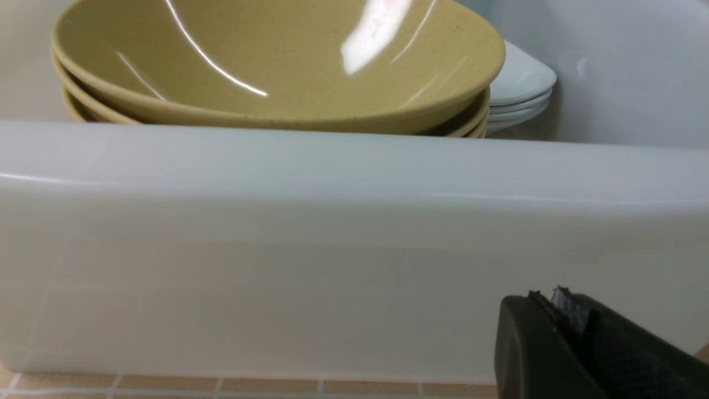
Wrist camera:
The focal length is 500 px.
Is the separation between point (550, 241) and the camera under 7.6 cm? No.
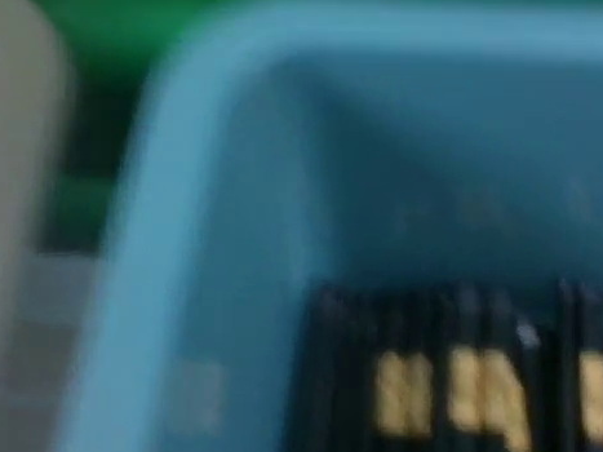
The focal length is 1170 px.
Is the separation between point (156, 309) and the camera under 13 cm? No.
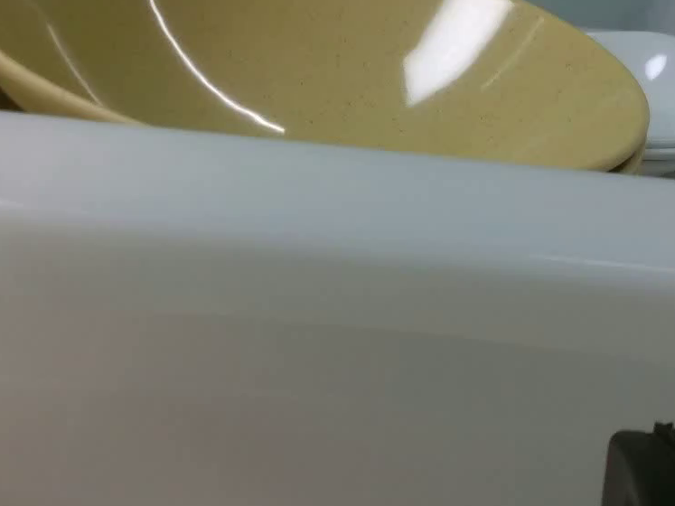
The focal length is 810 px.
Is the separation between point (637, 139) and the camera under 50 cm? Yes.
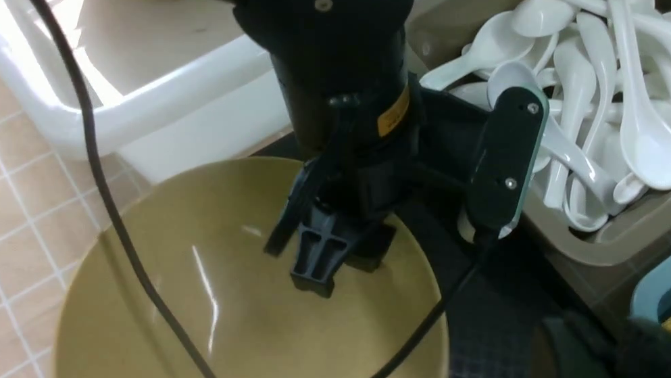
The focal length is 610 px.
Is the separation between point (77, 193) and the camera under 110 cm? Yes.
